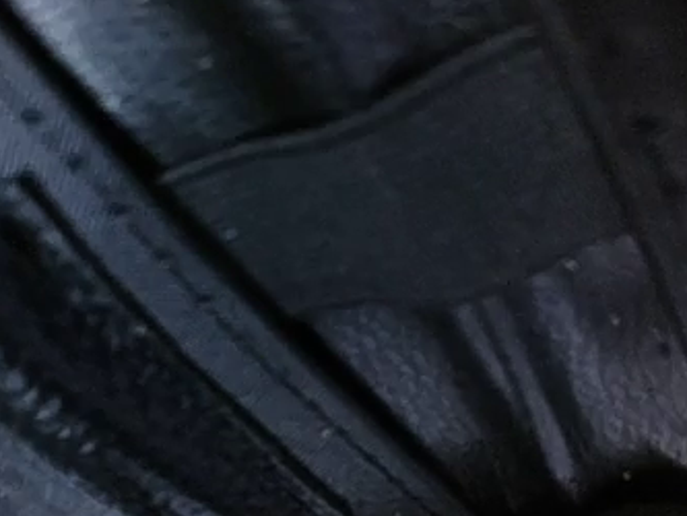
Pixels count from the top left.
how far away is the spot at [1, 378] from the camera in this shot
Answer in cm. Roughly 7.4 centimeters.
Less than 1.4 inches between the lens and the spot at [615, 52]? No.
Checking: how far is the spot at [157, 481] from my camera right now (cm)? Roughly 8.4 centimeters.
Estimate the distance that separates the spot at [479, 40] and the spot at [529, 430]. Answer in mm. Roughly 44 millimeters.
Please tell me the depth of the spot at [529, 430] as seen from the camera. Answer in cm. Roughly 7.5 centimeters.
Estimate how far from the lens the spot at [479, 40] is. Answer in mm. Roughly 50 millimeters.
